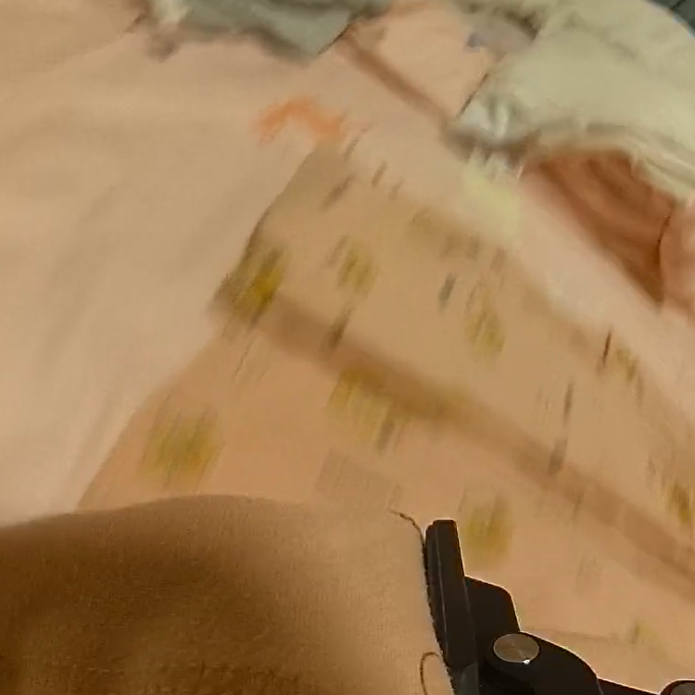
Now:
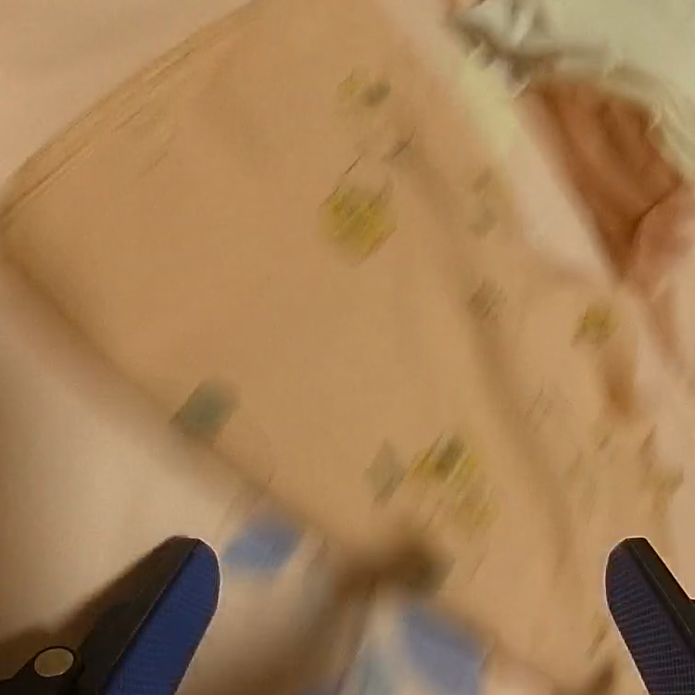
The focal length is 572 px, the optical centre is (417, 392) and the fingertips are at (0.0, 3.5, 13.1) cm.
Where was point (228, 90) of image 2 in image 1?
[290, 271]
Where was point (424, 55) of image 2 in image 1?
[426, 179]
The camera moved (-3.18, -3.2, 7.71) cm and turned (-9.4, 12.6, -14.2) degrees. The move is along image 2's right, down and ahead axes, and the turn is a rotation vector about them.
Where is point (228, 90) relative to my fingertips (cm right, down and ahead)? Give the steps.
Match in image 1: (290, 271)
Lens distortion: too large to triangulate
Estimated depth: about 13.3 cm
Right of the camera: about -5.1 cm
Down from the camera: about -8.2 cm
Offset = (right, down, depth) - fingertips = (-5.1, -8.2, 13.3) - (0.0, 3.5, 13.1) = (-5.1, -11.7, 0.2) cm
Would closing now pinch that exact spot? no
